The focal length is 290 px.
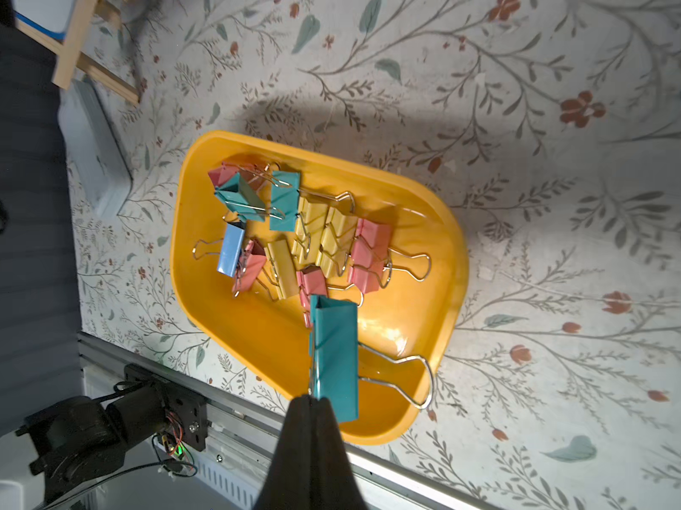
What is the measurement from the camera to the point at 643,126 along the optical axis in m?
0.168

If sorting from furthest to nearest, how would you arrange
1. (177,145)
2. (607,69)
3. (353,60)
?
(177,145) > (353,60) > (607,69)

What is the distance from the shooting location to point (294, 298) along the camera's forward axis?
0.276 metres

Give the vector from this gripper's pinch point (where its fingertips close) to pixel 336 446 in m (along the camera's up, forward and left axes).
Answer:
(0.005, -0.024, -0.008)

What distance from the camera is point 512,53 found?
18.7cm

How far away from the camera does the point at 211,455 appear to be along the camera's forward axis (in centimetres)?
36.6

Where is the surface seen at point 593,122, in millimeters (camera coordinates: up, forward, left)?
(70, 176, -141)

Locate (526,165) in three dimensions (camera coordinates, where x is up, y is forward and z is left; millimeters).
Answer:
(53, 191, -115)

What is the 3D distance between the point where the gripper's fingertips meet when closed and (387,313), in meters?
0.149

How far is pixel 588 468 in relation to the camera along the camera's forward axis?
195 mm

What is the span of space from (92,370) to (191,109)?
0.526m

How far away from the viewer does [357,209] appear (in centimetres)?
23.9

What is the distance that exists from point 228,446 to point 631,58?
47.8 centimetres

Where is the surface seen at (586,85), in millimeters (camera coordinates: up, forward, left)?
(89, 175, -138)

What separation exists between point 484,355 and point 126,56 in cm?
54.2

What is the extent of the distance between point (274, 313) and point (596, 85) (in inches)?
10.92

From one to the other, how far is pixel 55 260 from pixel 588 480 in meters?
0.779

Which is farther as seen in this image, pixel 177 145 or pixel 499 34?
pixel 177 145

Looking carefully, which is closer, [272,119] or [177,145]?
[272,119]

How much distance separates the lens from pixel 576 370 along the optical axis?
0.192 m

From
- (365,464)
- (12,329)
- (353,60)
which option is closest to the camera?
(353,60)

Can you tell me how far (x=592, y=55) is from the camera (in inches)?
6.79

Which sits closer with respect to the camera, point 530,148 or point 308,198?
point 530,148

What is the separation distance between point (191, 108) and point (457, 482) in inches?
16.89

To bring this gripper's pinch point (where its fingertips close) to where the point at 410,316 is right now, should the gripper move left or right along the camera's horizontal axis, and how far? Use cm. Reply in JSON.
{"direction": "right", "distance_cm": 6.1}

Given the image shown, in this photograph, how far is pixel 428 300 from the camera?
0.729 ft

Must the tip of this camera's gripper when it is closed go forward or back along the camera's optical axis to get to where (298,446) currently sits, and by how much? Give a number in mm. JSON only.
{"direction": "back", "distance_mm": 24}
